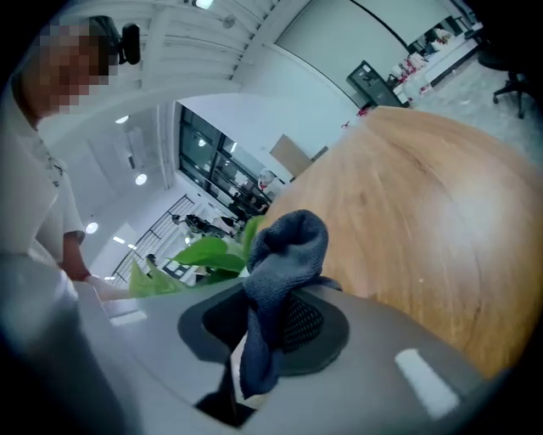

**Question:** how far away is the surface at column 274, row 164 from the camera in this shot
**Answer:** Approx. 10.7 ft.

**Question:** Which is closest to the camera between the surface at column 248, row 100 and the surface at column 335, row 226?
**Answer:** The surface at column 335, row 226.

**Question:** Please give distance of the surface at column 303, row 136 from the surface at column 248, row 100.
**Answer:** Approx. 5.1 ft.

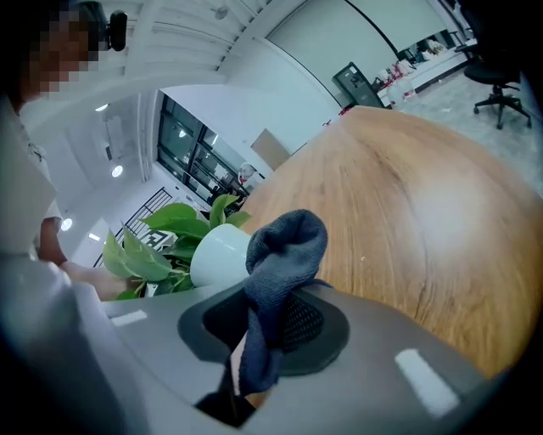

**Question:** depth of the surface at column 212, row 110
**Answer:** Approx. 8.4 ft.

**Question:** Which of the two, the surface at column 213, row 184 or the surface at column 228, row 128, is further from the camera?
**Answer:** The surface at column 213, row 184.

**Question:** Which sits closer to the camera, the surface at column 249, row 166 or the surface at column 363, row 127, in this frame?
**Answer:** The surface at column 363, row 127.

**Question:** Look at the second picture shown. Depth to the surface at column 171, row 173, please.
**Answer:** Approx. 17.2 ft.

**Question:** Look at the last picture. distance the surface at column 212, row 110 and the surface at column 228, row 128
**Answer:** Approx. 2.2 ft.

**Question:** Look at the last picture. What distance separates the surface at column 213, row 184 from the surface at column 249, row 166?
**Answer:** Approx. 7.1 ft.

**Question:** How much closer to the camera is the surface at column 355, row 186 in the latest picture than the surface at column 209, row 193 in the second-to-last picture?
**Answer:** 19.3 ft.

